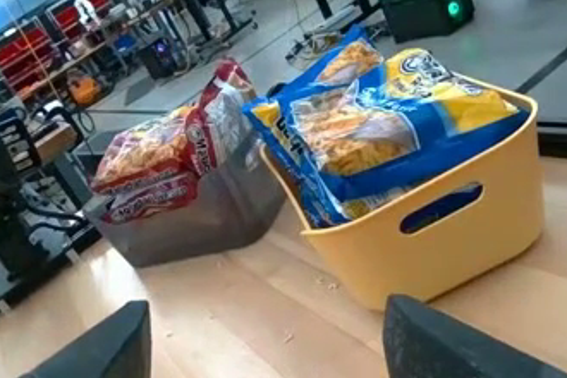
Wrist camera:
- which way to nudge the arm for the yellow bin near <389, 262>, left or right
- Right.
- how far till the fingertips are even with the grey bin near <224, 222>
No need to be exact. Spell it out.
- Fifteen inches.
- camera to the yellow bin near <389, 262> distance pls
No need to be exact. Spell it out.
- Twelve inches.
